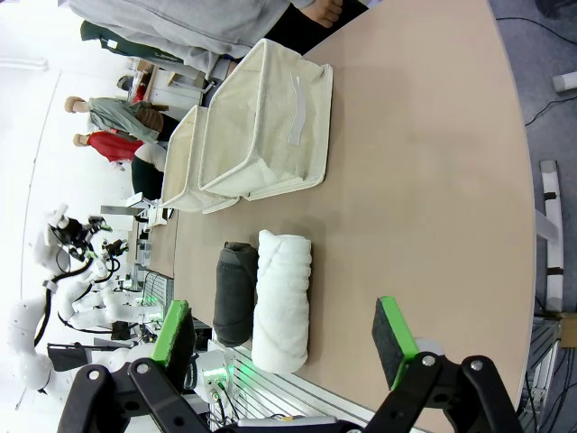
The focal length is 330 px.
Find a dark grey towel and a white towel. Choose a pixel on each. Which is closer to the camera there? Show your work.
Dark grey towel: at (237, 266), depth ≈ 61.3 cm
White towel: at (281, 310), depth ≈ 45.9 cm
Comparison: 45.9 < 61.3
Closer to the camera: white towel
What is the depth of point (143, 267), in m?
3.282
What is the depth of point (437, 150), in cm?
34.2
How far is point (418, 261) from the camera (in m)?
0.348
